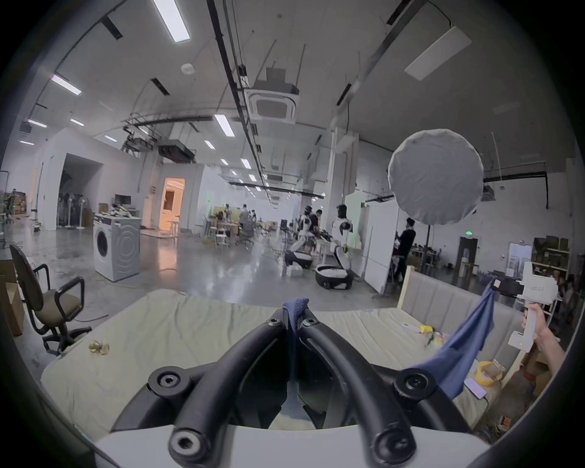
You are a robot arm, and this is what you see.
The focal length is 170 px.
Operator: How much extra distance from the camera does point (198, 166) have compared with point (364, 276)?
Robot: Point (198, 166) is 249 cm farther back.
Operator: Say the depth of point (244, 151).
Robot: Looks like 684 cm.
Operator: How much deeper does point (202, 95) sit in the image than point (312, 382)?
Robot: 406 cm behind.
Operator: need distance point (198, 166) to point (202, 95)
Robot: ~291 cm
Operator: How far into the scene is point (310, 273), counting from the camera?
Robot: The camera is 395 cm from point (310, 273).
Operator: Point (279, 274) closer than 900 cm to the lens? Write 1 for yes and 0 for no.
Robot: 1
